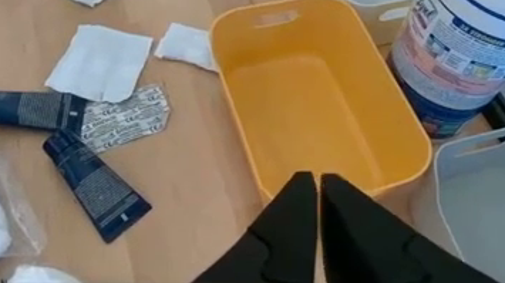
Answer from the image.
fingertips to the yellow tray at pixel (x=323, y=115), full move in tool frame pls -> Right 3.5 cm / down 11.0 cm / forward 34.3 cm.
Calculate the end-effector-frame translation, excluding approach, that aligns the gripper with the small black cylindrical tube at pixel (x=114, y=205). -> Left 14.9 cm / down 15.3 cm.
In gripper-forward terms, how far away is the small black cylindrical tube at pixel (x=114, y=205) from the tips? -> 24.2 cm.
